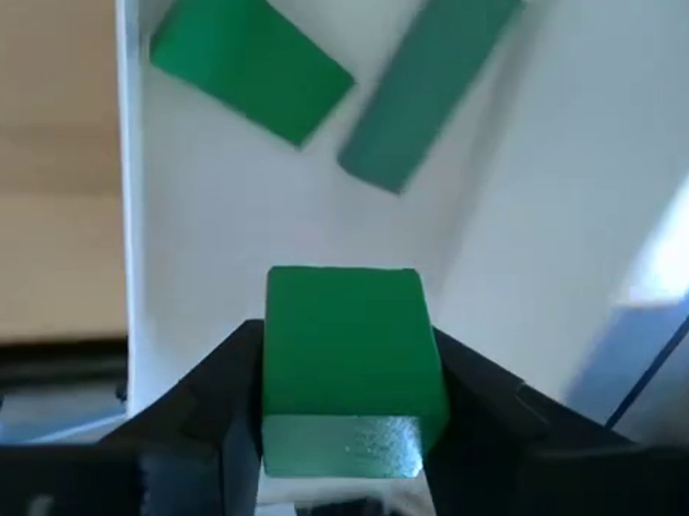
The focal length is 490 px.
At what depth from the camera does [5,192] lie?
15.9cm

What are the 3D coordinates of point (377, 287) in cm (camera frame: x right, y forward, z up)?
(0.6, 9.3, -0.5)

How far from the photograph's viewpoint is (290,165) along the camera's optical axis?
0.185 metres

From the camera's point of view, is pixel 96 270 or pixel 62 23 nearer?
pixel 62 23

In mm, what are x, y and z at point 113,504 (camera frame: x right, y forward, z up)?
(-17, 34, -18)

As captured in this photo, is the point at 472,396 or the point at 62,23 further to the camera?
the point at 62,23

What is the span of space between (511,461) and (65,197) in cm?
16.8

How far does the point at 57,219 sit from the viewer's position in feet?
0.564

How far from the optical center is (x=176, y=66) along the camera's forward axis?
141mm

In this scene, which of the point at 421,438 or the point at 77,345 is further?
the point at 77,345

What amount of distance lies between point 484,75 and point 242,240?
0.113 m

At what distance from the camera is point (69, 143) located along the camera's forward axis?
0.158 m

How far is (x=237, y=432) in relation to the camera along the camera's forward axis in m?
0.062

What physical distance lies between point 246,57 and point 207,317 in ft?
0.371

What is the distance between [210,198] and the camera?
7.13 inches

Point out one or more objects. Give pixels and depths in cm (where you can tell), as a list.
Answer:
- white tray [535, 212]
- green block [349, 368]: 8.0 cm

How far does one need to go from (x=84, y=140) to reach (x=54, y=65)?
26 mm

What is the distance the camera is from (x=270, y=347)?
8.1 centimetres
